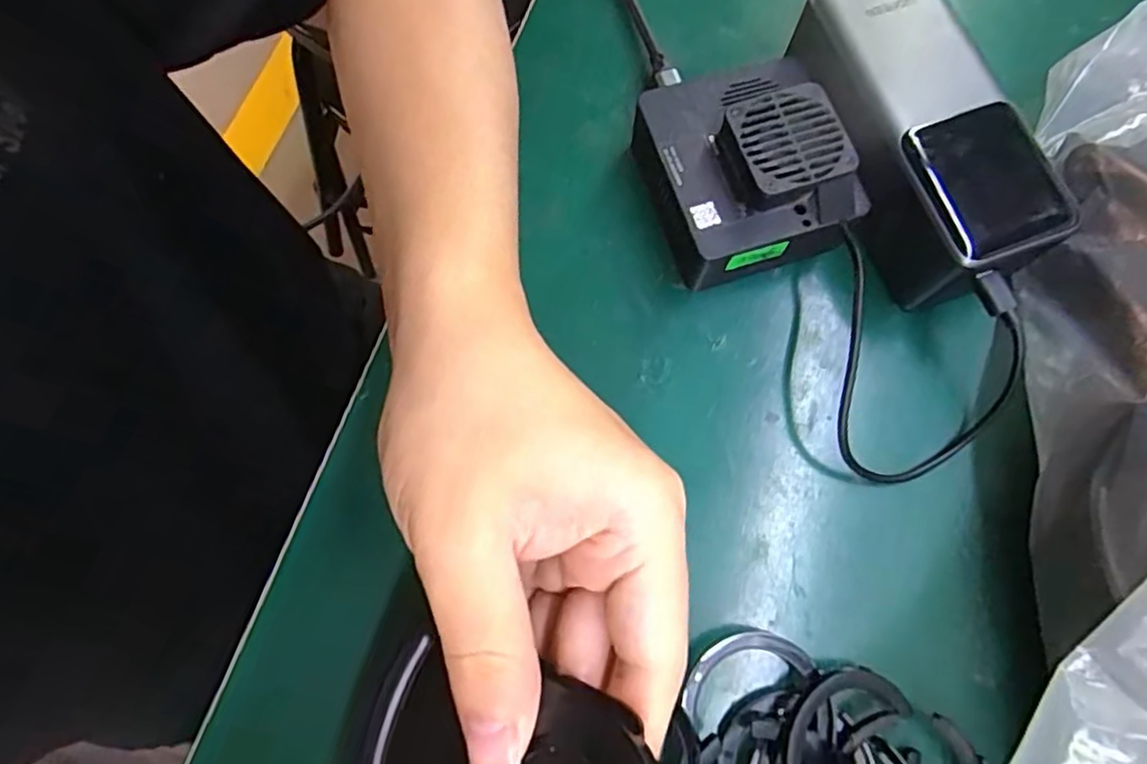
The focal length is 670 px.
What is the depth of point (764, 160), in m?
0.25
